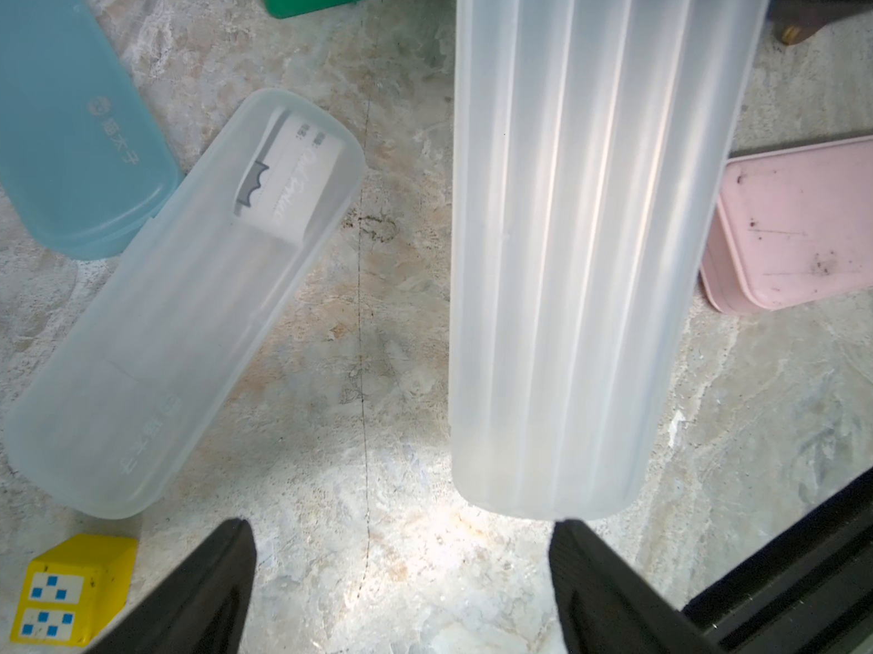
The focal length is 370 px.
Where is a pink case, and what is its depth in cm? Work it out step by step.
Position in the image: (826, 220)
Endpoints: (811, 145), (834, 294)
Size in the image = √((834 − 811)² + (294 − 145)²) = 151 px
Physical size ≈ 9.0 cm
Distance from the camera = focal length × physical size ÷ size in the image = 370 × 9.0 ÷ 151 = 22.1 cm
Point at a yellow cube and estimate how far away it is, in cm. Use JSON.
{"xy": [72, 588], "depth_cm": 15.1}
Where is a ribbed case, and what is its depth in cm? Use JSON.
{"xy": [585, 248], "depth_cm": 11.2}
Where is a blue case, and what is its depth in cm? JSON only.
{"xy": [39, 104], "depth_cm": 18.8}
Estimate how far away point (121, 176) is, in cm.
19.0
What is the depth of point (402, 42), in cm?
23.9
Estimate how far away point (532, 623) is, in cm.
20.2
